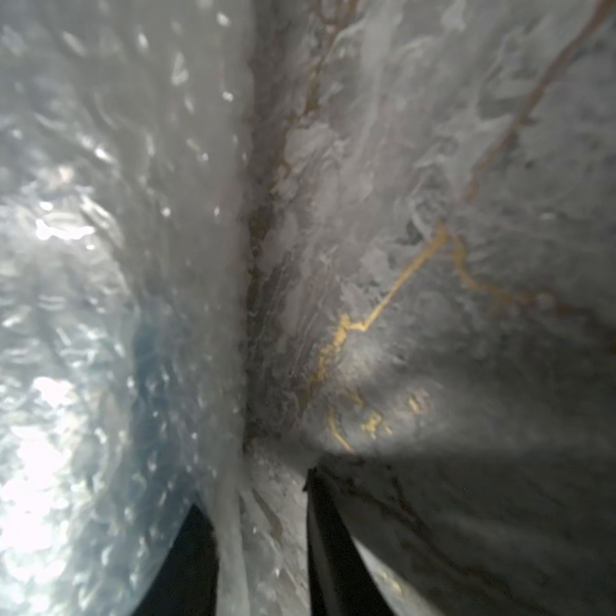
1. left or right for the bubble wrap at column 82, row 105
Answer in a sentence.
With the gripper as reference, the bubble wrap at column 82, row 105 sits to the left.
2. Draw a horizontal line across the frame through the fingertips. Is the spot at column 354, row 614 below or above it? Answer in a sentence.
The spot at column 354, row 614 appears below the fingertips in the frame.
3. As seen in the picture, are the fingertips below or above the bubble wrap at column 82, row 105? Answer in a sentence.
In the picture, the fingertips are below the bubble wrap at column 82, row 105.
